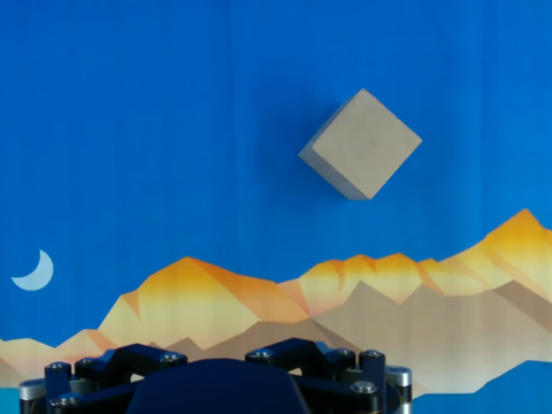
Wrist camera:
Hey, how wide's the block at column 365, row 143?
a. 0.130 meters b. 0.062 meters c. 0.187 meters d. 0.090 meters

b. 0.062 meters

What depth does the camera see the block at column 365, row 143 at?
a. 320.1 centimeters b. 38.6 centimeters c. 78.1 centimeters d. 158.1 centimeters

b. 38.6 centimeters

